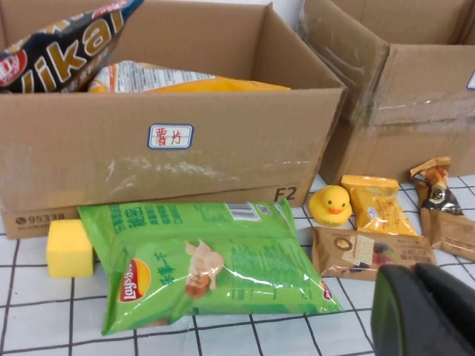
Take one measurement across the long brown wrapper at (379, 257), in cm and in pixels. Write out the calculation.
Physical span ≈ 12.7 cm
Edge pixels: (313, 251), (435, 262)
Span in the image = √((435 - 313)² + (262 - 251)²) = 122 px
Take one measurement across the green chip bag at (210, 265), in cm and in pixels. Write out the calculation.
Physical span ≈ 10.1 cm
Edge pixels: (204, 203), (215, 313)
Span in the image = √((215 - 204)² + (313 - 203)²) = 111 px
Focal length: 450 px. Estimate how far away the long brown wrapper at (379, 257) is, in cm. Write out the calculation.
Depth = focal length × physical span / span in the image = 450 × 12.7 / 122 = 46.8 cm
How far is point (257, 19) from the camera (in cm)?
56.4
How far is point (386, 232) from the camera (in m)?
0.482
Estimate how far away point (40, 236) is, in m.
0.423
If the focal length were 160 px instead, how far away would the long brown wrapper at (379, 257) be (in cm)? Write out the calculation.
Depth = focal length × physical span / span in the image = 160 × 12.7 / 122 = 16.7 cm
